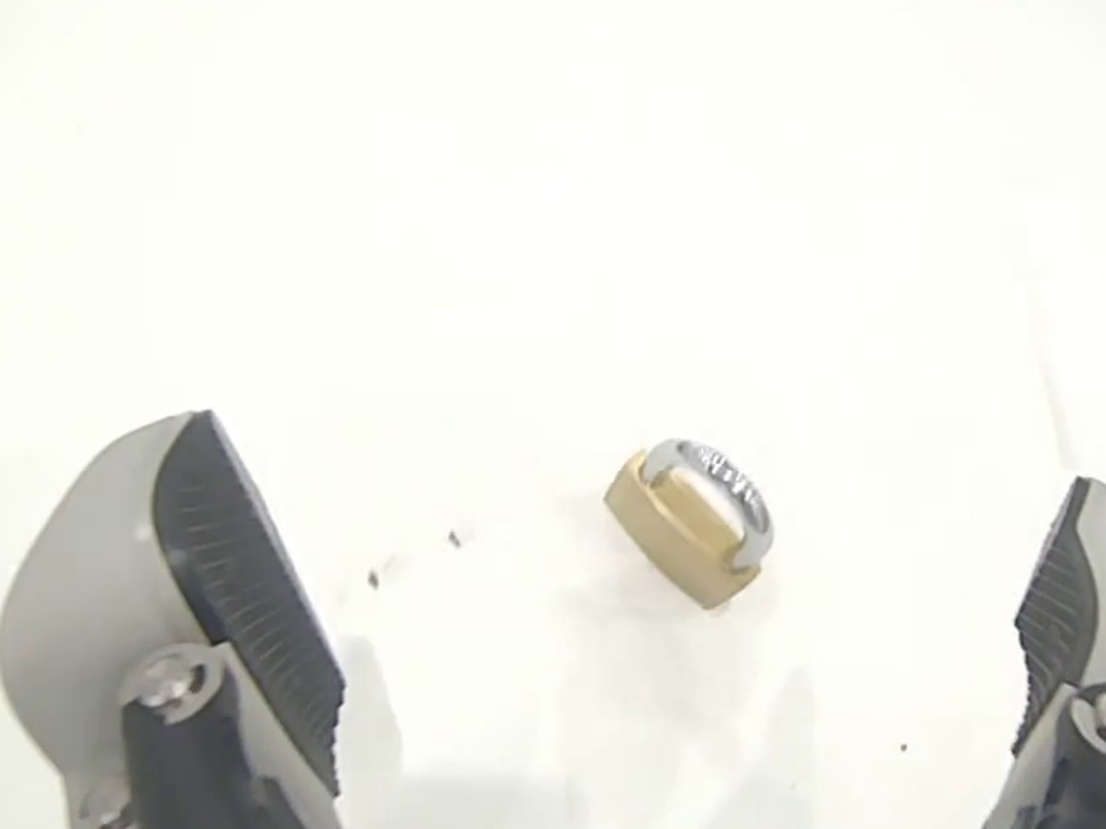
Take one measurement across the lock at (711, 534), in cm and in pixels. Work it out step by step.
Actual span ≈ 4.4 cm
Edge pixels: (642, 453), (751, 581)
Span in pixels = √((751 − 642)² + (581 − 453)²) = 168 px
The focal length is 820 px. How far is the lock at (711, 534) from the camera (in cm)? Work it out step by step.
Depth = focal length × actual span / span in pixels = 820 × 4.4 / 168 = 21.5 cm
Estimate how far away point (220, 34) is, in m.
0.277
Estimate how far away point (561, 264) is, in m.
0.274
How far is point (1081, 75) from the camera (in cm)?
37.0
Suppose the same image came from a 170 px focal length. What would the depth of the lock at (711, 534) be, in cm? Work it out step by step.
Depth = focal length × actual span / span in pixels = 170 × 4.4 / 168 = 4.5 cm
